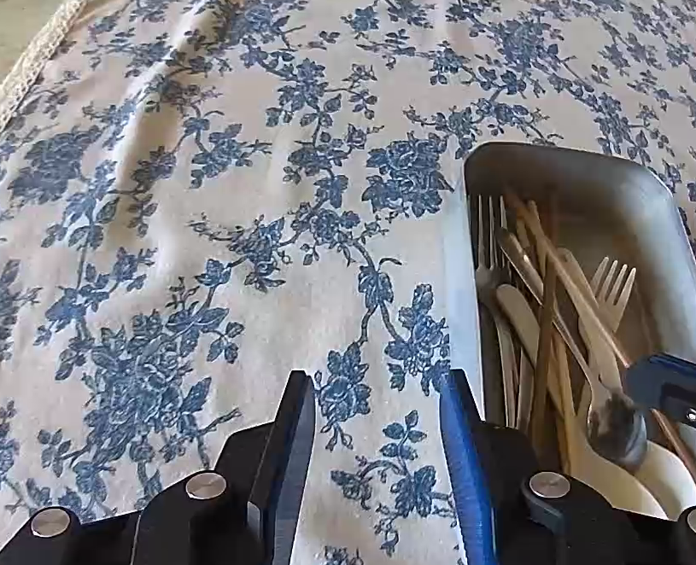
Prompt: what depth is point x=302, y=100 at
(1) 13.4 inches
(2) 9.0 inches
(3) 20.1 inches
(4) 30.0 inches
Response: (1)

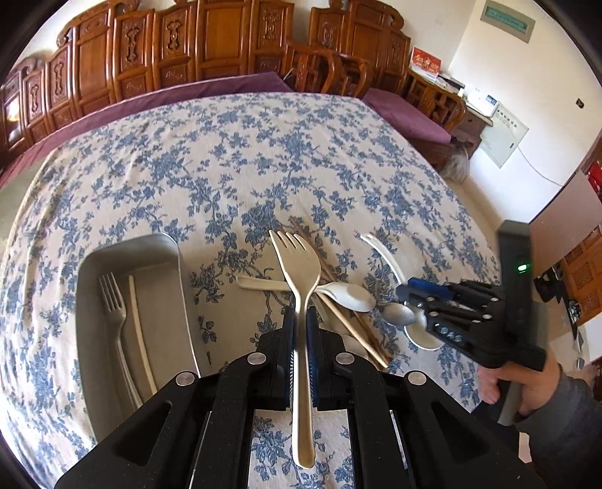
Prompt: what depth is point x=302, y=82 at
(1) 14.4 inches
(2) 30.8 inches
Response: (2)

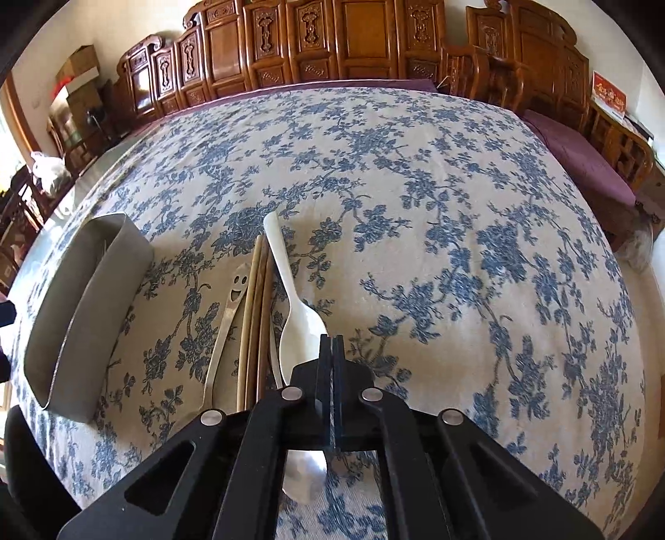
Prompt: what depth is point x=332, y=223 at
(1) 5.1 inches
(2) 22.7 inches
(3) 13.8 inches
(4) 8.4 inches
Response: (4)

